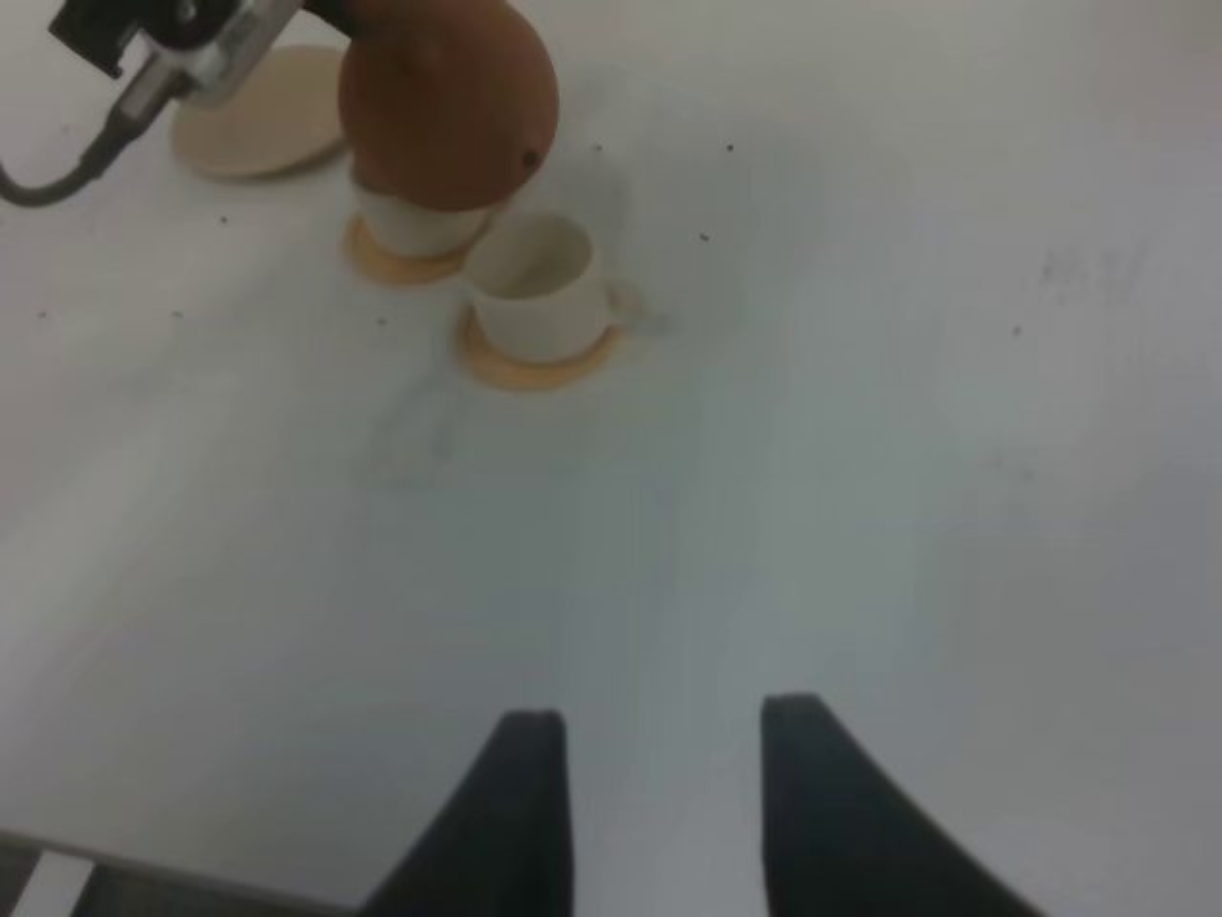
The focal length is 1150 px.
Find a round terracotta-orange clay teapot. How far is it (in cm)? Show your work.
Pixel: (447, 81)
Edge pixels: (340, 106), (558, 106)
Size in pixels = 558 - 340 = 218 px
True size ~ 8.5 cm
Depth = focal length * true size / size in pixels = 1150 * 8.5 / 218 = 44.8 cm
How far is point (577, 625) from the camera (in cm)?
39.4
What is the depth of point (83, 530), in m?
0.459
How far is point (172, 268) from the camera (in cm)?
56.5
